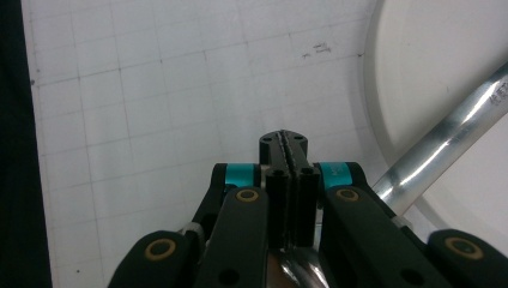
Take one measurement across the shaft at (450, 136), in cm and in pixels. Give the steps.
Physical span ≈ 1.7 cm
Edge pixels: (438, 124), (464, 150)
Apparent span = √((464 − 438)² + (150 − 124)²) = 37 px
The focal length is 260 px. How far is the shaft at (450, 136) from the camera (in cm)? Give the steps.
Depth = focal length × physical span ÷ apparent span = 260 × 1.7 ÷ 37 = 11.9 cm
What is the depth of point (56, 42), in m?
0.146
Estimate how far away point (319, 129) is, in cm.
13.6
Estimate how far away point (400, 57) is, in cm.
12.7
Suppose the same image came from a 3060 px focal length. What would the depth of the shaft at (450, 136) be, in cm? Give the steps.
Depth = focal length × physical span ÷ apparent span = 3060 × 1.7 ÷ 37 = 140.6 cm
